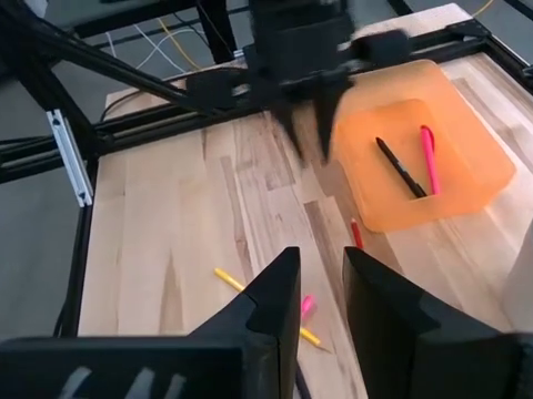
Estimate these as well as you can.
**Question:** if the hand moves 92 cm straight ahead, does it still fall short of the black pen
Yes or no?
**Answer:** No

**Question:** if the hand moves 10 cm straight ahead, does it still fall short of the yellow pencil located at (229, 280)
Yes or no?
**Answer:** Yes

**Question:** In this wrist-cam shot, is the black pen right of the fingers? Yes or no?
**Answer:** Yes

**Question:** up or down, gripper frame, gripper line to the yellow pencil located at (229, 280), how far
Answer in cm. Round it.
**Answer:** 20 down

**Question:** Which way to the yellow pencil located at (229, 280) from the tool tip, left or right?
**Answer:** left

